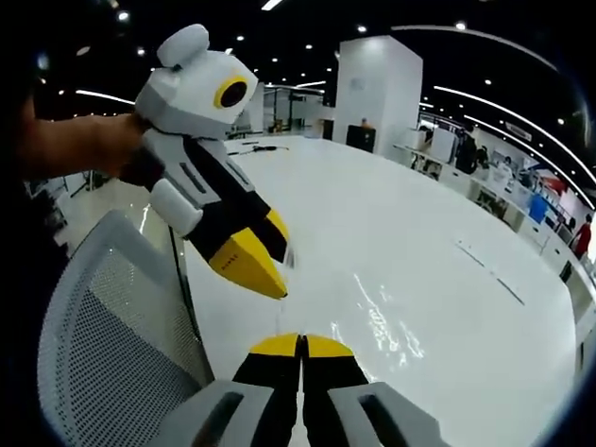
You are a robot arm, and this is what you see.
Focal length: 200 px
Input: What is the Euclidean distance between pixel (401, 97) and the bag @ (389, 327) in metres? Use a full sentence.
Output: The distance of pixel (401, 97) from the bag @ (389, 327) is about 2.84 meters.
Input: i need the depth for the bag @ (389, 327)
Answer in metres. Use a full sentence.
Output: The distance from the camera to the bag @ (389, 327) is 0.23 meters.
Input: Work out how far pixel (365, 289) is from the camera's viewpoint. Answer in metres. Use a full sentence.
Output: The depth of pixel (365, 289) is 0.29 meters.
